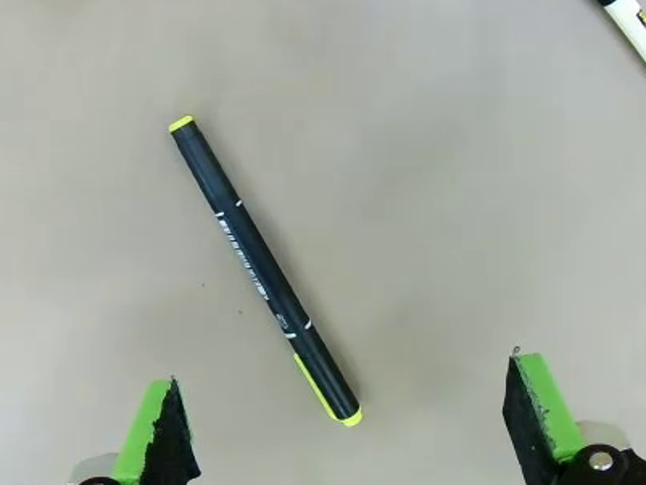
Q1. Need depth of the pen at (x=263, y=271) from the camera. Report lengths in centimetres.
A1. I'd say 20.6cm.

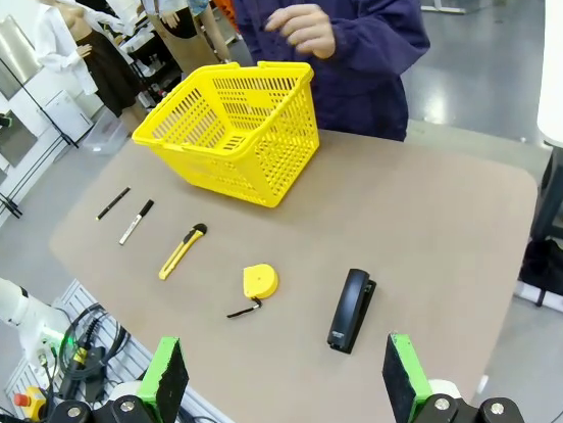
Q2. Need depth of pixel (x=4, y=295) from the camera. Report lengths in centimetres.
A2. I'd say 75.5cm.

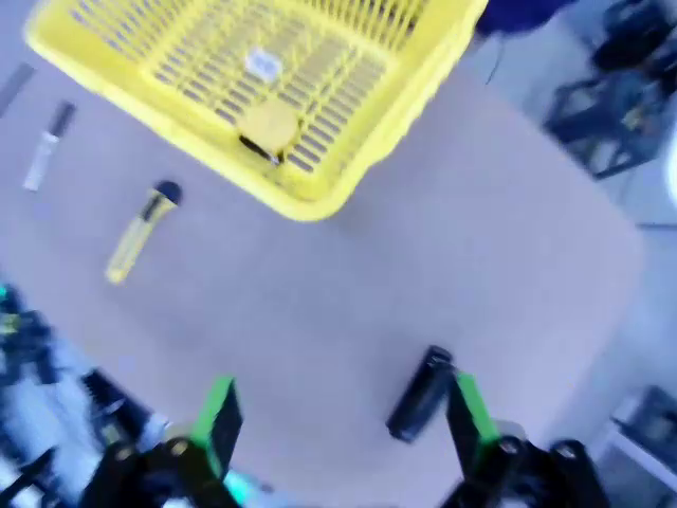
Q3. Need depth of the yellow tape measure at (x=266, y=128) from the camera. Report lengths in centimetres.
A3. I'd say 39.3cm.

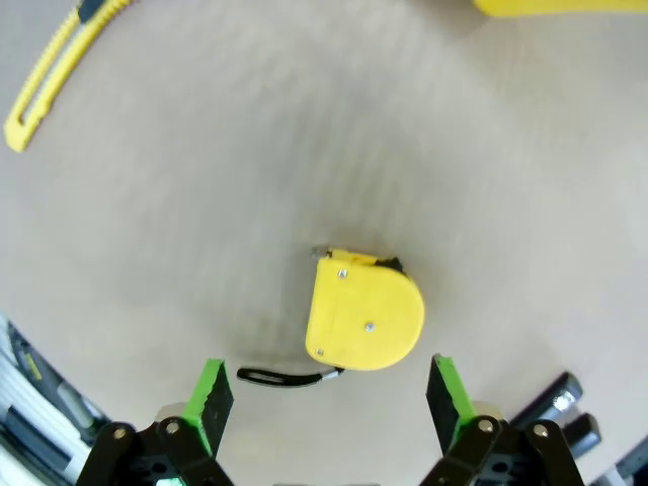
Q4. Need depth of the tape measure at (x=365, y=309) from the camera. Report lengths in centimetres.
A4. I'd say 17.5cm.

